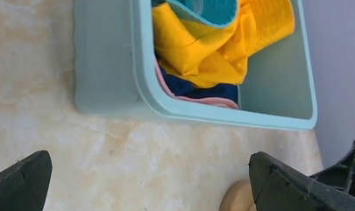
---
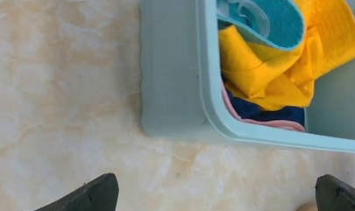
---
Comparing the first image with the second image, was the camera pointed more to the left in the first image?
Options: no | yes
no
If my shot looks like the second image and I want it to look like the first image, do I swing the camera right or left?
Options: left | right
right
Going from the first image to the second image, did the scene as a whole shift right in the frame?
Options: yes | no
yes
